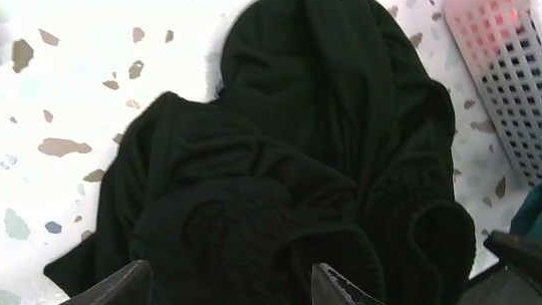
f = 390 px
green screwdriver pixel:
not in frame
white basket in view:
YES
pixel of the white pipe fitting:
white pipe fitting not found
